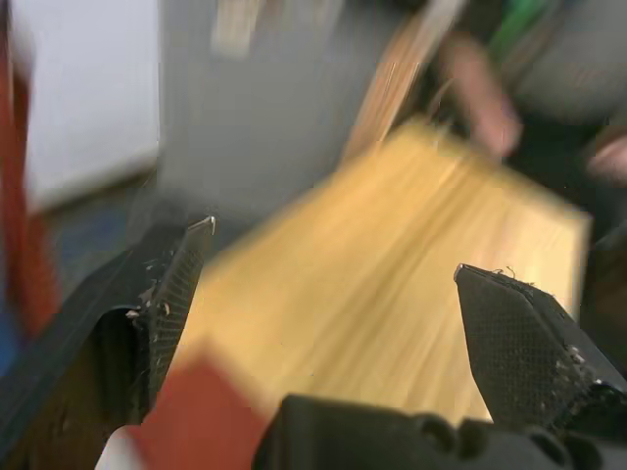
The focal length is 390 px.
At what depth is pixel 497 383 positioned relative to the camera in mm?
83

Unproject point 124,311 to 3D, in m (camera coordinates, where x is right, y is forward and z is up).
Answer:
(-0.031, 0.062, -0.012)

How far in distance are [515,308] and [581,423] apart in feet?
0.077

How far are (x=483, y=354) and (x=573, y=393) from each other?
0.085 ft

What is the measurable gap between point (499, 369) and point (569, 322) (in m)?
0.018

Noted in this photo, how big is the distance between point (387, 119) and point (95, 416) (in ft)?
1.691

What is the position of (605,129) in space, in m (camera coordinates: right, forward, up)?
(0.657, 0.858, 0.237)

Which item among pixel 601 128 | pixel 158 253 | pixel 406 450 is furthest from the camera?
pixel 601 128

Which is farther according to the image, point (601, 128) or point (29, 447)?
point (601, 128)

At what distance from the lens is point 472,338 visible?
3.76 inches

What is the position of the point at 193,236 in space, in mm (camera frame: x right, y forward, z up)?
(-27, 85, 0)

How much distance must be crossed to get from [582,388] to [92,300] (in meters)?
0.082

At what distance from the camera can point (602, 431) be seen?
0.061 metres

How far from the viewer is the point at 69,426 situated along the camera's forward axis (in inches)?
2.37

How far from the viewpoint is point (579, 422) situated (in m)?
0.064

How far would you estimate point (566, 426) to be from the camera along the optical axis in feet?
0.214

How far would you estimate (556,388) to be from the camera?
0.067 meters

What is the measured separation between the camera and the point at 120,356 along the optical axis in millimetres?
65

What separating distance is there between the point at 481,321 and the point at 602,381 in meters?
0.033

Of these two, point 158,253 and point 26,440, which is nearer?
point 26,440

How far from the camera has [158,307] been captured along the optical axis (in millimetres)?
65

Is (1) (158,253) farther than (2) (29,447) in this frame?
Yes

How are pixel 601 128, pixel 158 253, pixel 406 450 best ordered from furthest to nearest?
pixel 601 128, pixel 158 253, pixel 406 450
